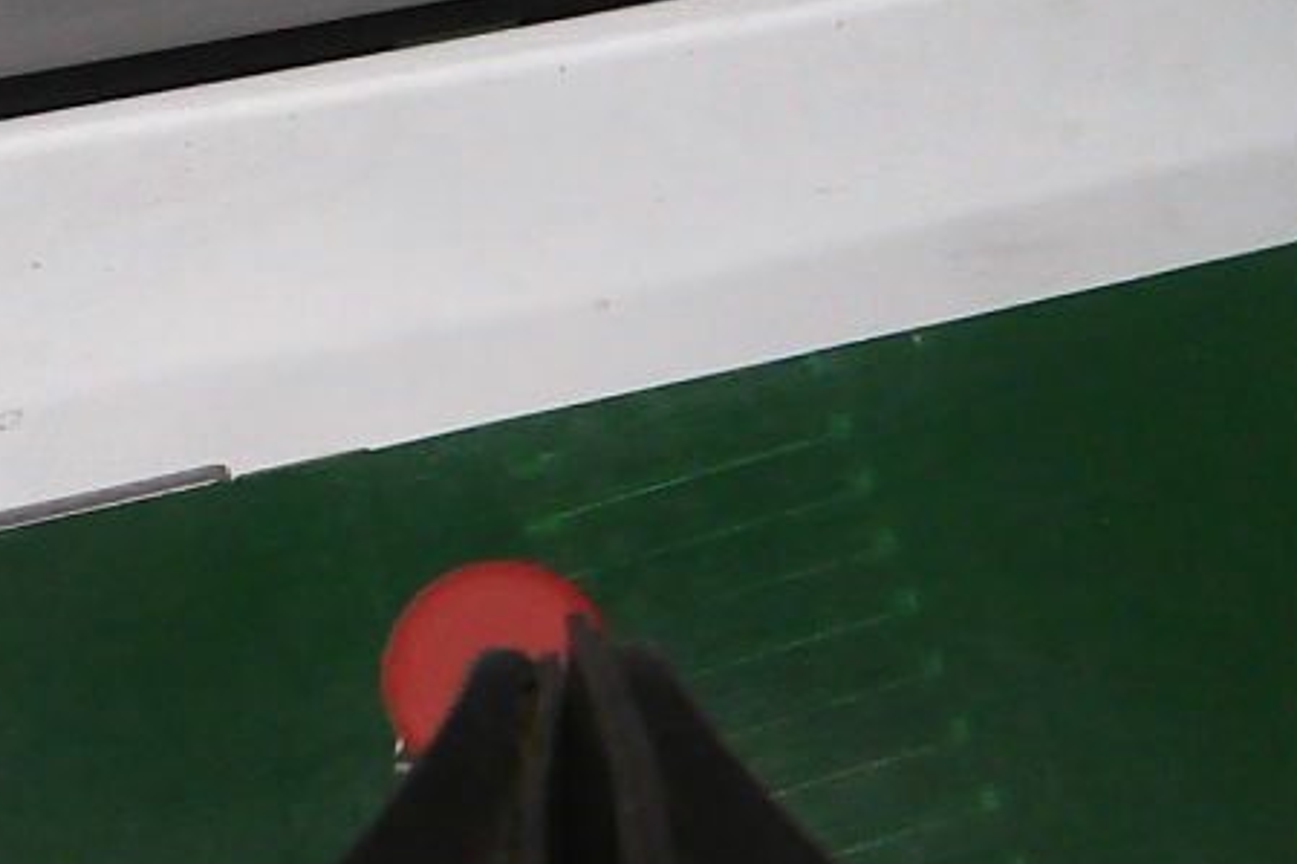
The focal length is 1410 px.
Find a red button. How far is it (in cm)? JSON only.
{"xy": [480, 608], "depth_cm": 29.3}
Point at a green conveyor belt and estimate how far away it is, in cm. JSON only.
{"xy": [1070, 596], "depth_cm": 30.9}
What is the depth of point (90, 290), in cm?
43.8
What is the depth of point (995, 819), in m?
0.29
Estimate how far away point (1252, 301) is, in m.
0.34
